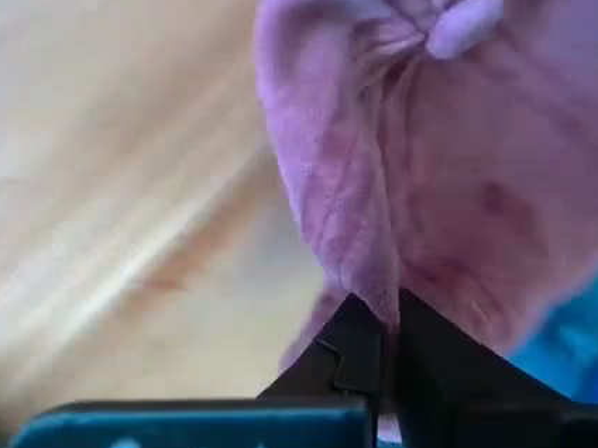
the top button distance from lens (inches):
4.9
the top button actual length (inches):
1.0
